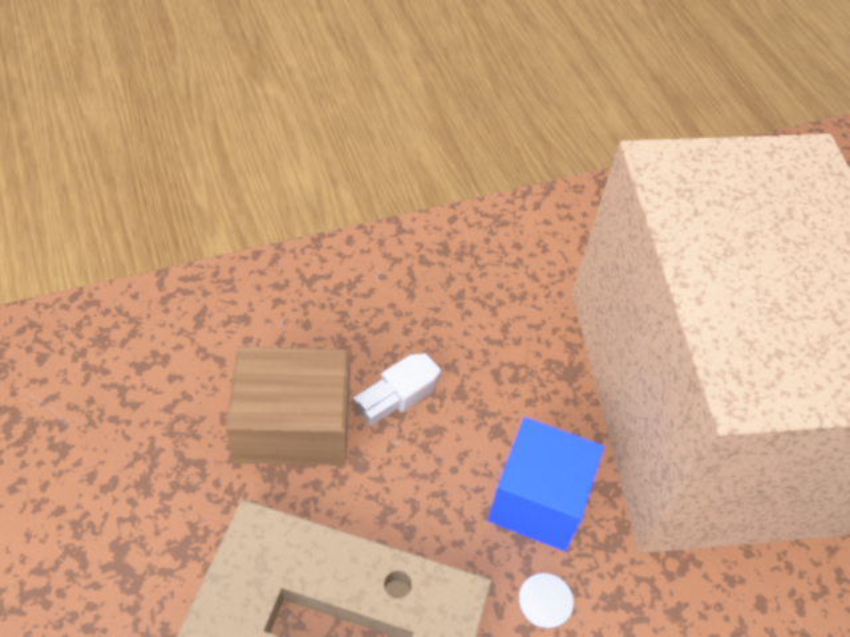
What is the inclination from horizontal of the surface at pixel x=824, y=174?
roughly 0 degrees
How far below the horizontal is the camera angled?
roughly 54 degrees
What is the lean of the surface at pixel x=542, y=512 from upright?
roughly 0 degrees
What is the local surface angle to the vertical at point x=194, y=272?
roughly 90 degrees
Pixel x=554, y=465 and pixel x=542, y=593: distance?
roughly 5 centimetres
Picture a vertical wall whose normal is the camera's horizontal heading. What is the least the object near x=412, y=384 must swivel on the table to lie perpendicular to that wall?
roughly 47 degrees
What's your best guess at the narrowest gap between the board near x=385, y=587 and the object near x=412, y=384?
roughly 5 centimetres
